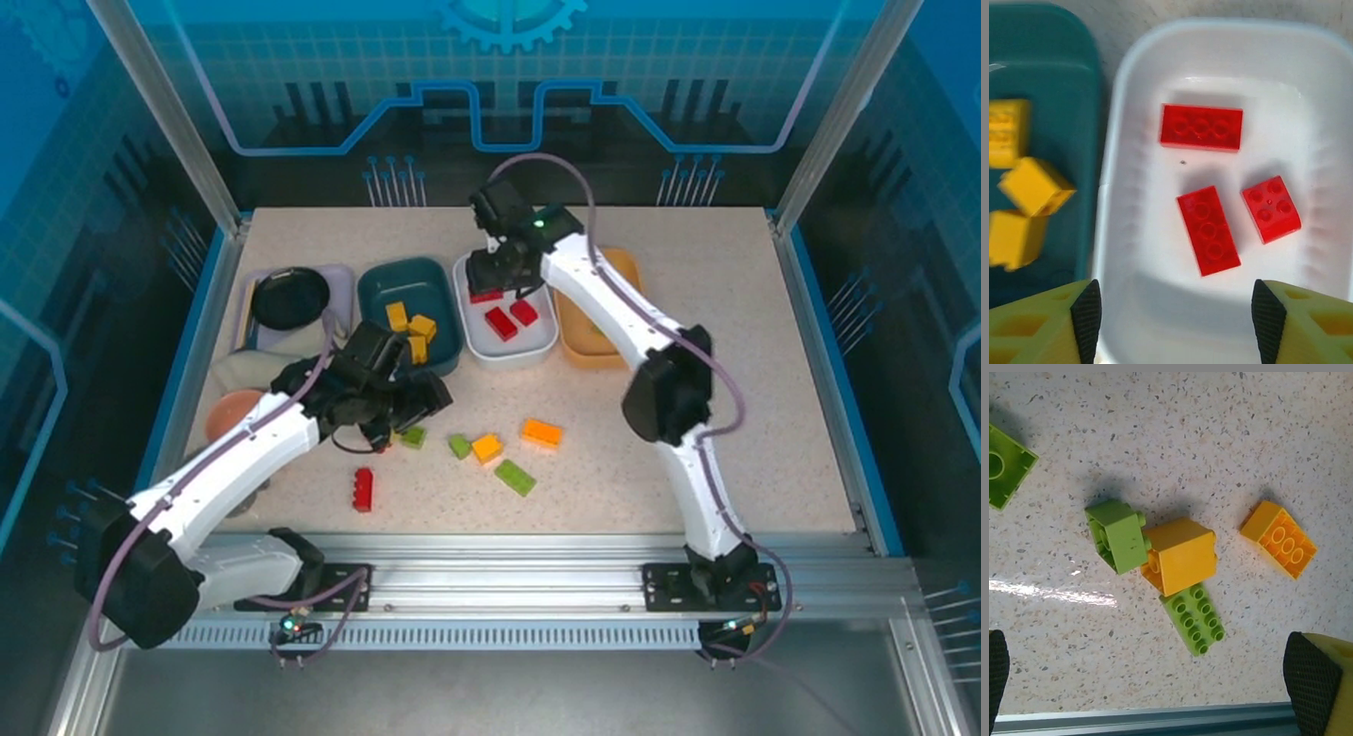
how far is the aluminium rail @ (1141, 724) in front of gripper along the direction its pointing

Roughly 120 mm

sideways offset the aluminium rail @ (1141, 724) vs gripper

3 mm left

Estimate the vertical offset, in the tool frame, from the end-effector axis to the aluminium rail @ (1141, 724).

214 mm down

